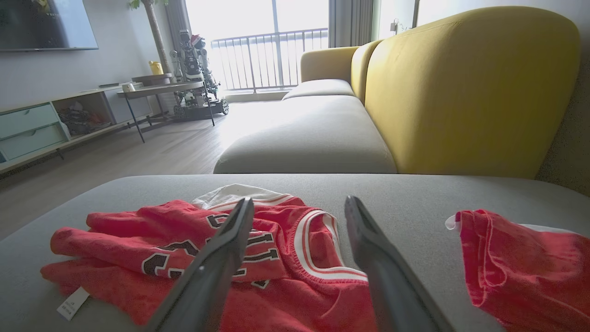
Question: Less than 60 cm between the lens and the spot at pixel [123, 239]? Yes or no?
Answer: Yes

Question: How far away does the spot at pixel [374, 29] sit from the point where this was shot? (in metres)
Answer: 2.865 m

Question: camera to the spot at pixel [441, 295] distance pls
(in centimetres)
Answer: 22.2 cm

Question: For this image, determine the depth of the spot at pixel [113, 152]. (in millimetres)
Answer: 1993 mm

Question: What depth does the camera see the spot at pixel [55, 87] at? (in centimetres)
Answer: 201.6 cm

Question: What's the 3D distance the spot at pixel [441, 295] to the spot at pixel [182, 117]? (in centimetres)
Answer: 317.1 cm

